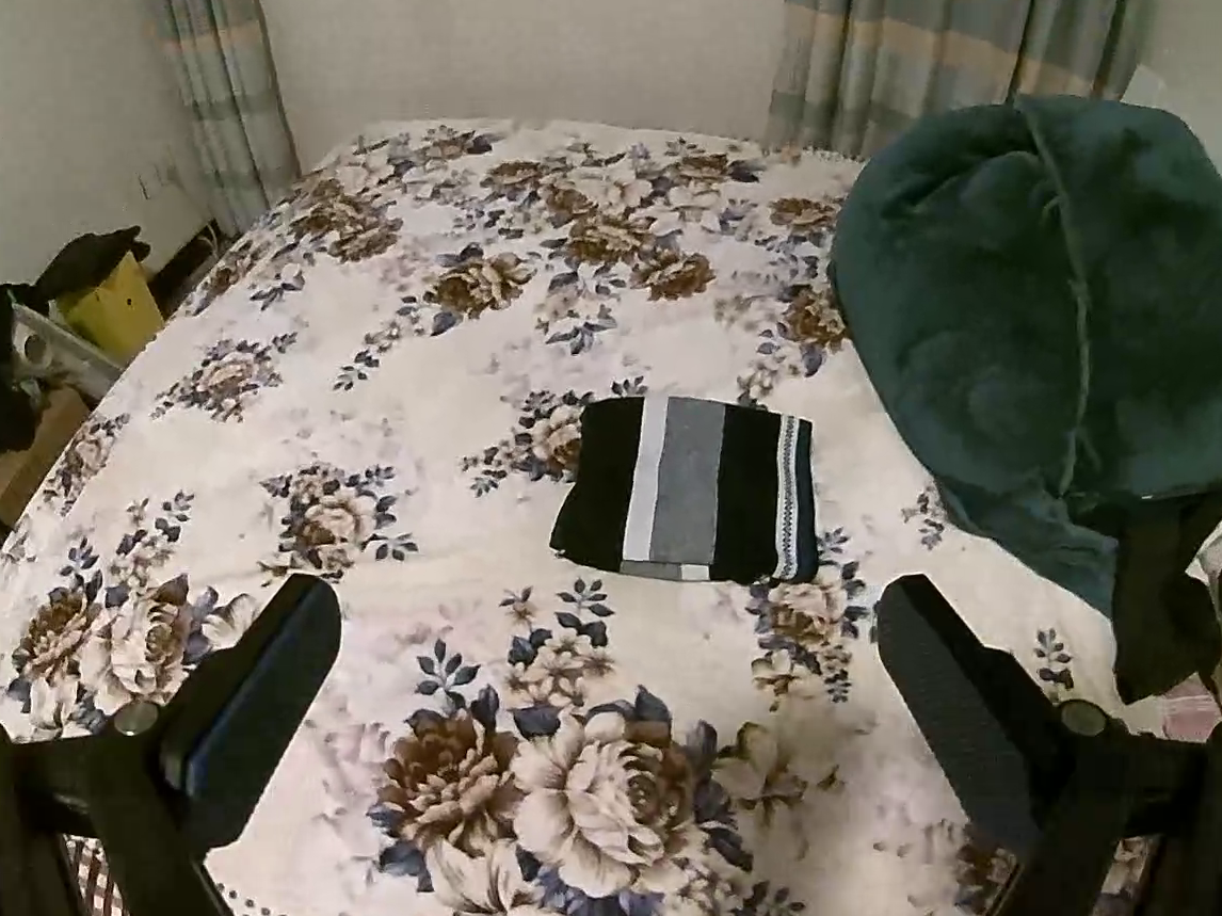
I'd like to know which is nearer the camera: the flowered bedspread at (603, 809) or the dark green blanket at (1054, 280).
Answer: flowered bedspread
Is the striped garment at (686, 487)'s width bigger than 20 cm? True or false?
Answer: True
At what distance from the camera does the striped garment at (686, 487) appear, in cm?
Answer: 76.9
